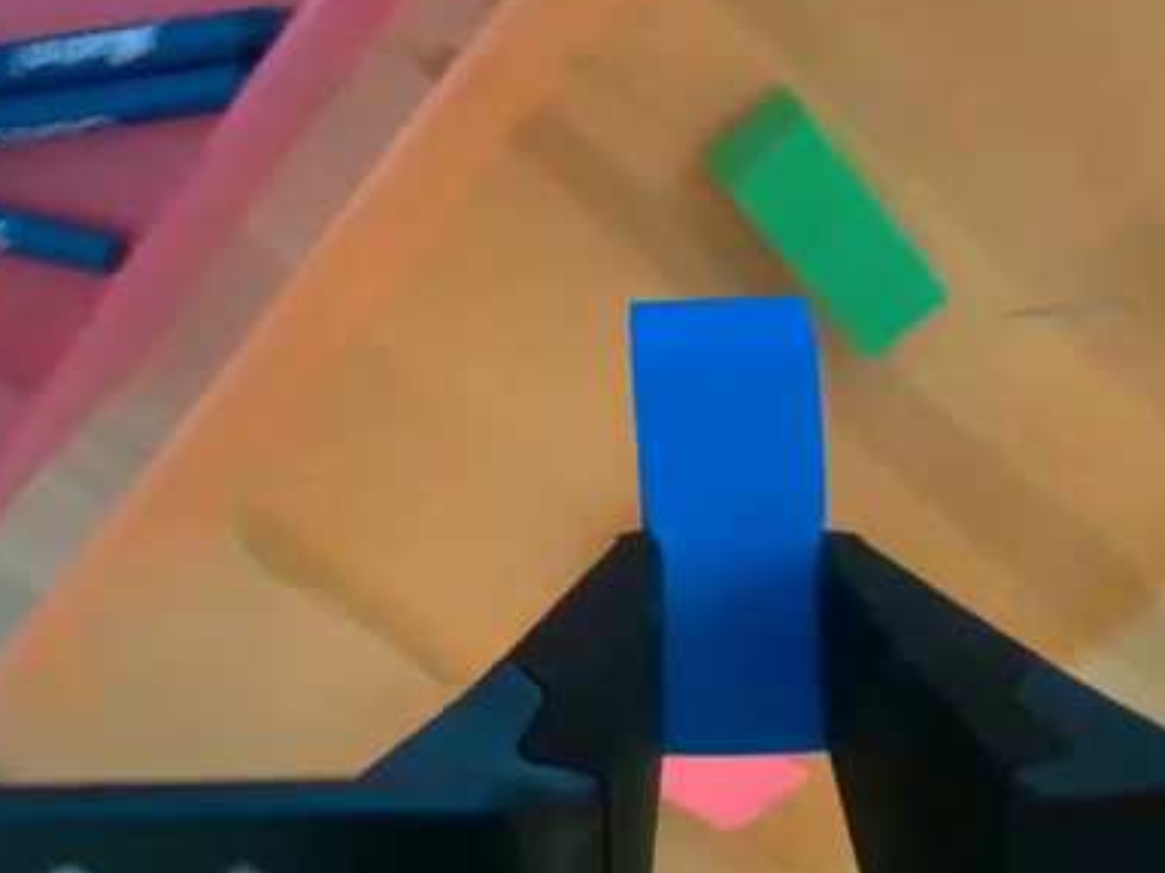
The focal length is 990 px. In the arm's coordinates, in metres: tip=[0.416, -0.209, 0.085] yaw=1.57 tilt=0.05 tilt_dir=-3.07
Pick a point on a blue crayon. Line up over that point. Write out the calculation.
Blue crayon: pixel (122, 53)
Spot straight below the gripper: (750, 575)
Error right in the image: about -0.100 m
Error up in the image: about 0.058 m
Image right, in the arm's axes = (cos(yaw), sin(yaw)) = (cos(1.57), sin(1.57)) = (0.001, 1.000)
Image up, in the arm's axes = (-sin(yaw), cos(yaw)) = (-1.000, 0.001)
Move = error right * image right + error up * image up = -0.100 * (0.001, 1.000) + 0.058 * (-1.000, 0.001) = (-0.058, -0.100) m
Goal = tip + move = (0.416, -0.209) + (-0.058, -0.100) = (0.358, -0.309) m
Length of the move = sqrt((-0.058)^2 + (-0.100)^2) = 0.116 m
Lined up already (within 0.02 m)? 0.116 >= 0.02, so no
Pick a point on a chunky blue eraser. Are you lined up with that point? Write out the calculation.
Chunky blue eraser: pixel (720, 350)
Spot straight below the gripper: (750, 575)
Error right in the image: about -0.004 m
Error up in the image: about 0.026 m
Image right, in the arm's axes = (cos(yaw), sin(yaw)) = (cos(1.57), sin(1.57)) = (0.001, 1.000)
Image up, in the arm's axes = (-sin(yaw), cos(yaw)) = (-1.000, 0.001)
Move = error right * image right + error up * image up = -0.004 * (0.001, 1.000) + 0.026 * (-1.000, 0.001) = (-0.026, -0.004) m
Goal = tip + move = (0.416, -0.209) + (-0.026, -0.004) = (0.390, -0.213) m
Length of the move = sqrt((-0.026)^2 + (-0.004)^2) = 0.026 m
Lined up (within 0.02 m)? 0.026 >= 0.02, so no
